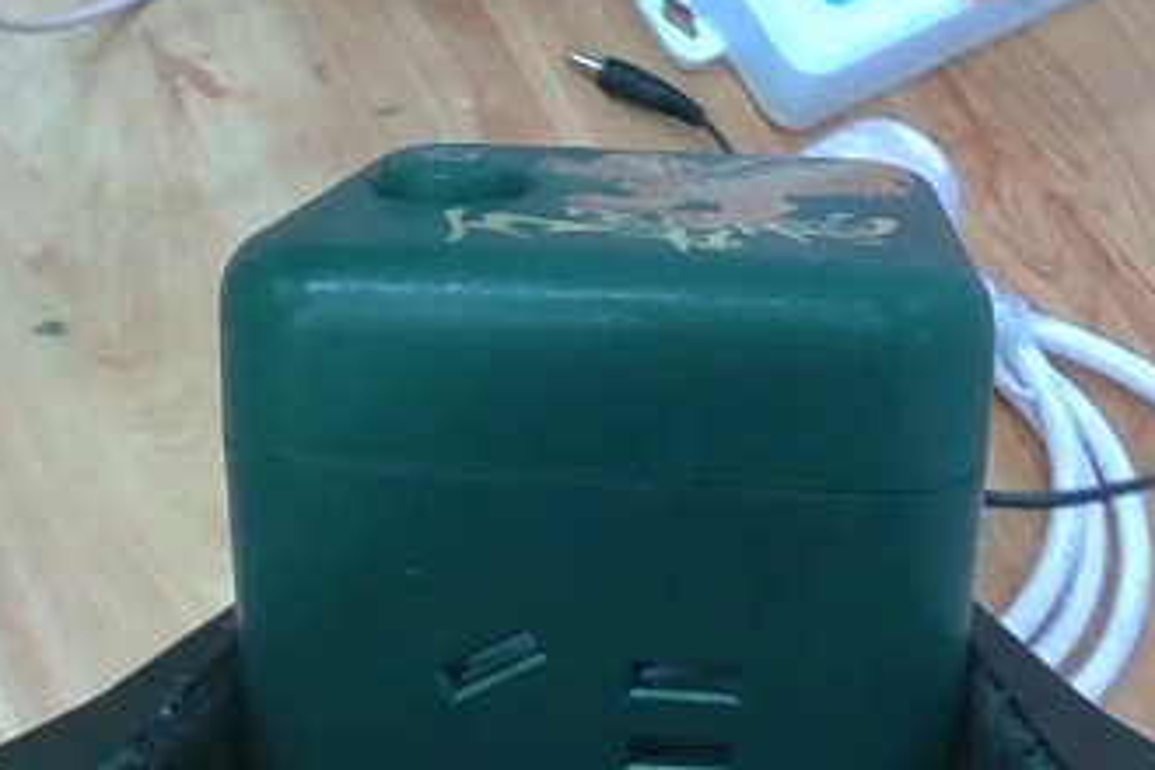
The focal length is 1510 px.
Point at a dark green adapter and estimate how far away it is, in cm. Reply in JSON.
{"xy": [607, 365], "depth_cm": 10.3}
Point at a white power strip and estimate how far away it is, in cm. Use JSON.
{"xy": [733, 5], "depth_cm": 33.8}
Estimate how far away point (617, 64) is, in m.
0.346
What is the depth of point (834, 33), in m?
0.330
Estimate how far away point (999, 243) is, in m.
0.352
